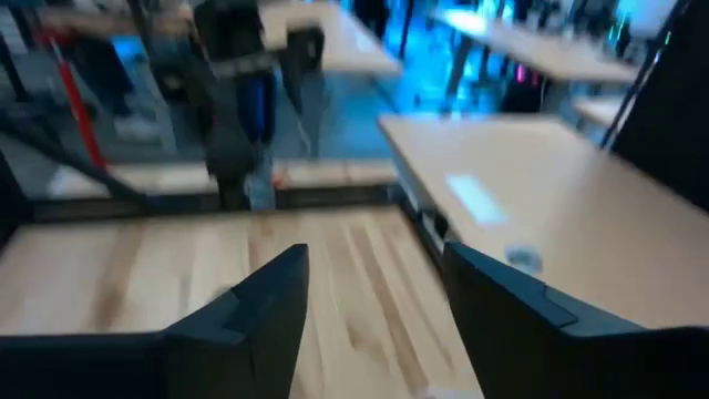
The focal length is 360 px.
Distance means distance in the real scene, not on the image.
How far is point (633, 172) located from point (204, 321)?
152.5 centimetres

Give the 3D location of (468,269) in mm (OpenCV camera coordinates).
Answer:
(28, 17, 88)

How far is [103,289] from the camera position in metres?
0.606

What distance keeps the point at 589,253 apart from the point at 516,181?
1.047 ft

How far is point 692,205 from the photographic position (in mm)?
1057

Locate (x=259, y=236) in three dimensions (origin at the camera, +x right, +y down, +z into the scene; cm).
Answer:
(-19.7, 7.9, 75.8)

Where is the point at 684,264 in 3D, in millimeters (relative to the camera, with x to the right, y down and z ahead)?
(759, 150, 818)

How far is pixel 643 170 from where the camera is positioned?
3.906 feet

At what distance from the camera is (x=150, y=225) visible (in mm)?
756

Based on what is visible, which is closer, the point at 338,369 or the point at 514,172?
the point at 338,369

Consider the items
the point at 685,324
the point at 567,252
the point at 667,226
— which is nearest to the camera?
the point at 685,324

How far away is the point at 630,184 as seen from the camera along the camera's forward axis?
3.747 feet

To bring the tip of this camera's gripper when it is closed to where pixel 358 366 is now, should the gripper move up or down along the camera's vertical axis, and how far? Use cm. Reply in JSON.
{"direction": "down", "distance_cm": 23.1}

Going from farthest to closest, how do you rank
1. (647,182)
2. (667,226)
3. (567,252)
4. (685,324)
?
1. (647,182)
2. (667,226)
3. (567,252)
4. (685,324)

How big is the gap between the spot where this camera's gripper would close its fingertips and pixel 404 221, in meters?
0.756

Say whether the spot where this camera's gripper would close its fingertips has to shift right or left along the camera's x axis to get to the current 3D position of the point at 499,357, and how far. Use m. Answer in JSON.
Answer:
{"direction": "right", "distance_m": 0.020}

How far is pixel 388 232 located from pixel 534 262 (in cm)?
32.1

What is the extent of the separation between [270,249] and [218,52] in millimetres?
419

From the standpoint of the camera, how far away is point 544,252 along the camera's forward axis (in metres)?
0.805

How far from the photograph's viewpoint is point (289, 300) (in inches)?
3.21

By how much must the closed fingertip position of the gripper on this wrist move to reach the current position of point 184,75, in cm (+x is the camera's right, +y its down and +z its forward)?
(-19.3, -15.1, 27.7)

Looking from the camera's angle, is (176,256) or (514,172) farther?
(514,172)

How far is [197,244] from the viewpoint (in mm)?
721

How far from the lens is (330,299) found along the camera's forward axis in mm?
637

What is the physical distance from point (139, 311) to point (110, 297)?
6.4 cm

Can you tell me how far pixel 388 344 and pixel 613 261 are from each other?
0.585m

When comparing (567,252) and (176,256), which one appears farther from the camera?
(567,252)
